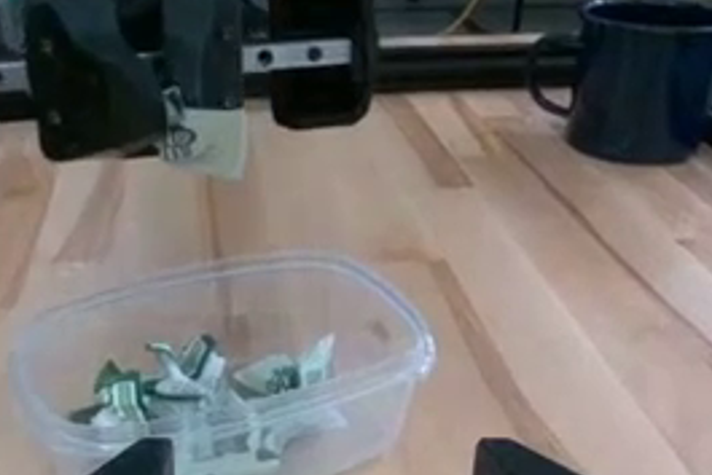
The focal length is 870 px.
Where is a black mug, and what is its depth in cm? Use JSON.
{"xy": [651, 55], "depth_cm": 54.6}
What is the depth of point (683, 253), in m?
0.464
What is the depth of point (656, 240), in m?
0.480
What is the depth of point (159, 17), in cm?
25.9
